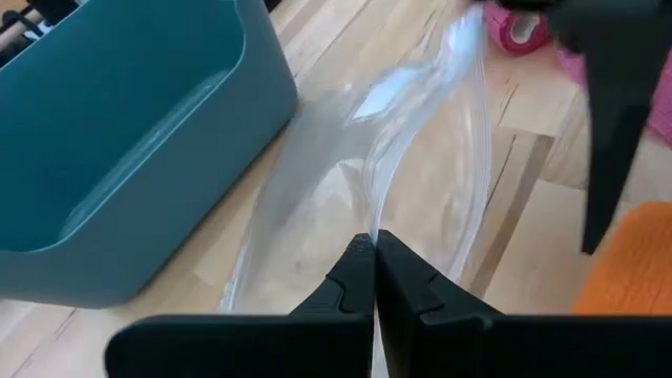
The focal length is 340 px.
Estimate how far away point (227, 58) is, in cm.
34.9
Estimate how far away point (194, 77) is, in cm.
36.6
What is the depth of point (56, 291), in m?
0.20
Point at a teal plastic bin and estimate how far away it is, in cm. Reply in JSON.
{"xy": [148, 95], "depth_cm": 34.7}
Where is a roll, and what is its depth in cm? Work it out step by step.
Location: (519, 33)
Endpoints: (487, 25), (548, 40)
Apparent span = √((548 - 487)² + (40 - 25)²) = 63 px
Actual span ≈ 4.2 cm
Distance from the camera = focal length · actual span / apparent span = 340 · 4.2 / 63 = 22.7 cm
